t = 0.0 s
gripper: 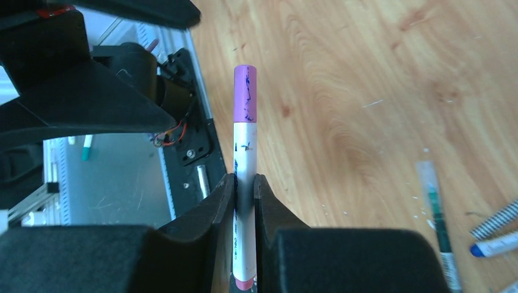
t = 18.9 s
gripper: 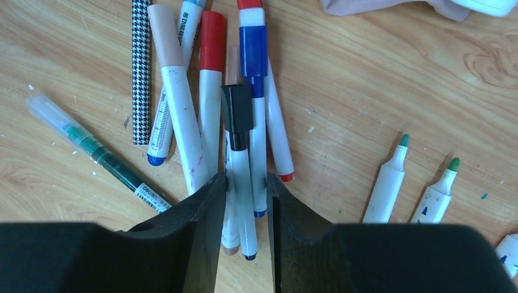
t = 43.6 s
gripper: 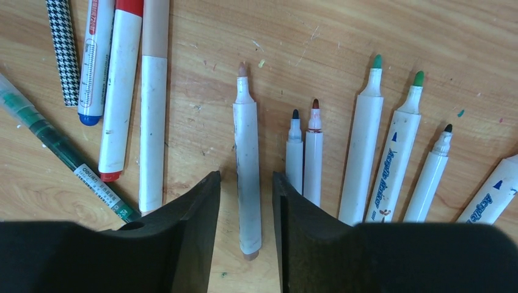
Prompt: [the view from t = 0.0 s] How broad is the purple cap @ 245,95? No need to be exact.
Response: The purple cap @ 245,95: about 12mm.

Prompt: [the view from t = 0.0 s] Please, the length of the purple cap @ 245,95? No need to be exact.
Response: 30mm end to end.

